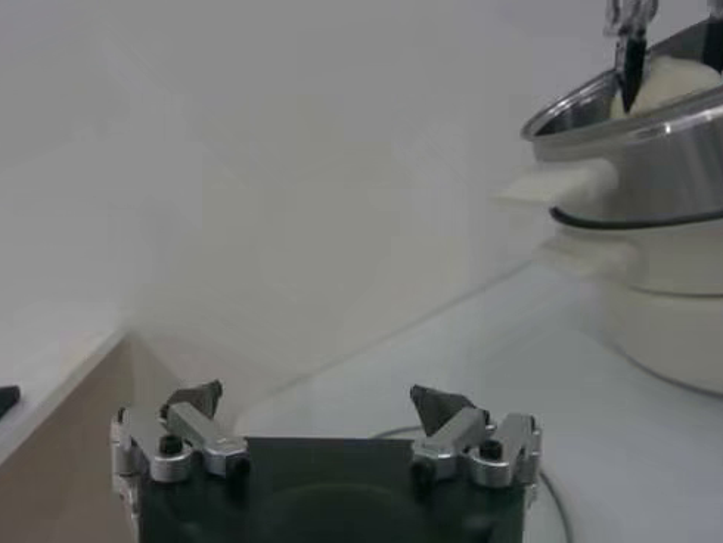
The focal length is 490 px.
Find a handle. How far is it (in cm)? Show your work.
Pixel: (559, 183)
Edge pixels: (506, 189), (617, 178)
Span in the image = √((617 - 506)² + (189 - 178)²) = 112 px
True span ≈ 7.4 cm
Depth = focal length × true span / span in the image = 490 × 7.4 / 112 = 32.4 cm
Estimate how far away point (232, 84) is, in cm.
60.3
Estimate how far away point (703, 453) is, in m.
0.321
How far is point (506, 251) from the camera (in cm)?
67.3
